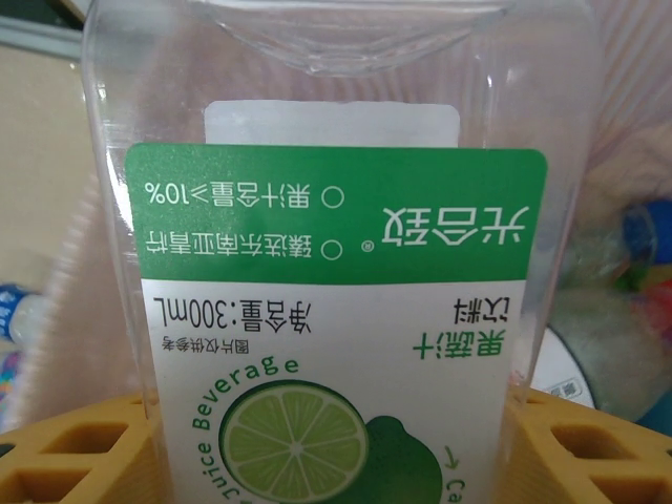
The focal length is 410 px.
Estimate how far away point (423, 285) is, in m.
0.058
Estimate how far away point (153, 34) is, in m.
0.065
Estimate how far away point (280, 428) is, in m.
0.061
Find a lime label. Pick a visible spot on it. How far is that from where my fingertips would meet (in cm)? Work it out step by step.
Where the fingertips would meet: at (336, 398), depth ≈ 9.4 cm
Lime label: at (334, 272), depth ≈ 5.7 cm
Ahead = object depth − fingertip depth = 5.7 − 9.4 = -3.7 cm
Right of the fingertips ≈ -0.1 cm
Down from the fingertips ≈ -3.1 cm
Distance = √(ahead² + right² + down²) = √((-3.7)² + (-0.1)² + (-3.1)²) = 4.8 cm
